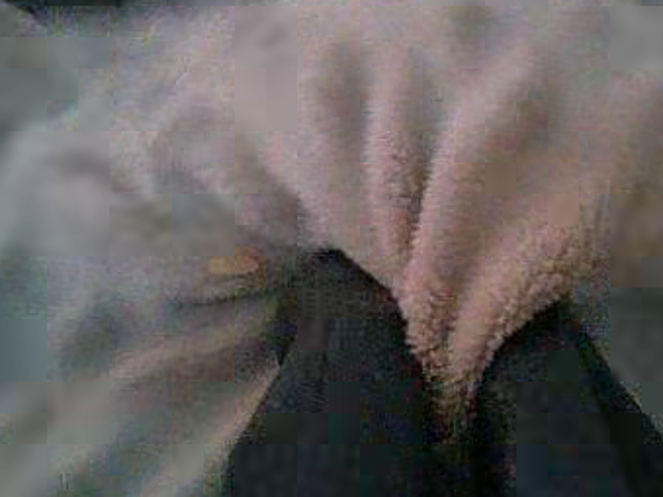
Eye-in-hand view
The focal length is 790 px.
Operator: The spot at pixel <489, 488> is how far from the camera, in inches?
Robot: 2.6 in.
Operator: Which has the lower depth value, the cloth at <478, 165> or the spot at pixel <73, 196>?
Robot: The cloth at <478, 165> is closer.
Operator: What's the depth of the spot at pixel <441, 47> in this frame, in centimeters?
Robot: Depth: 9.4 cm.
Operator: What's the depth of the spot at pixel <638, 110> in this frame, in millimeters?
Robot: It's roughly 84 mm from the lens.
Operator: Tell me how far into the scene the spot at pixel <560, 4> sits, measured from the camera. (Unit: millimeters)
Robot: 102 mm from the camera.
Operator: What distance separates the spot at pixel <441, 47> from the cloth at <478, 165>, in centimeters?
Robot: About 2.2 cm, straight-line.
